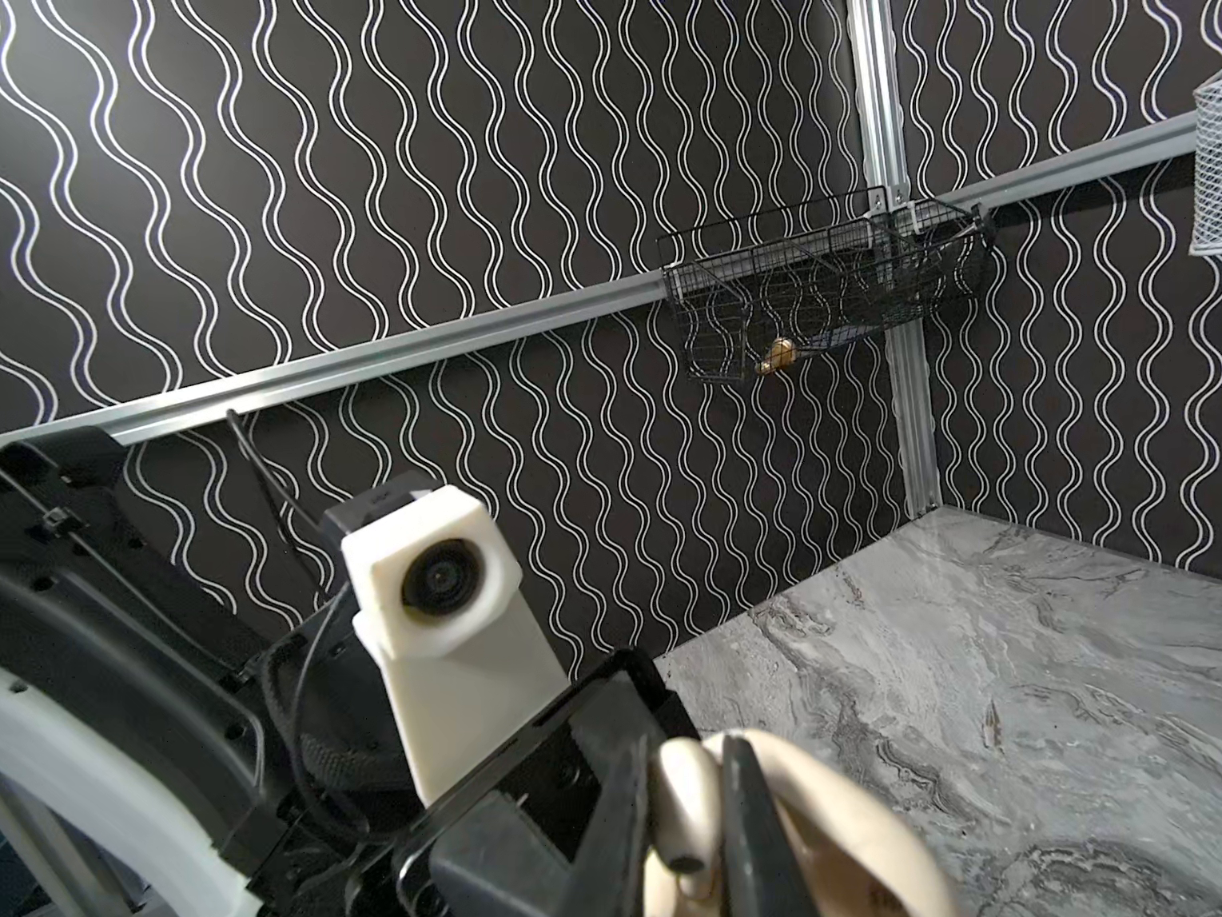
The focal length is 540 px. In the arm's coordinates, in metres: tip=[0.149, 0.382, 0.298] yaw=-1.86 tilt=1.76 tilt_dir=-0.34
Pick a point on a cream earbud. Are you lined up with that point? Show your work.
Cream earbud: at (686, 819)
Going straight down, the gripper lands at: (677, 771)
Error right in the picture ~ 0.002 m
Error up in the picture ~ -0.009 m
Picture right, in the arm's axes = (cos(yaw), sin(yaw)) = (cos(-1.86), sin(-1.86)) = (-0.285, -0.958)
Picture up, in the arm's axes = (-sin(yaw), cos(yaw)) = (0.958, -0.285)
Move = error right * picture right + error up * picture up = 0.002 * (-0.285, -0.958) + (-0.009) * (0.958, -0.285) = (-0.009, 0.001) m
New position = tip + move = (0.149, 0.382) + (-0.009, 0.001) = (0.140, 0.383) m
Distance to move = sqrt((-0.009)**2 + 0.001**2) = 0.009 m
Lined up (within 0.02 m)? 0.009 < 0.02, so yes
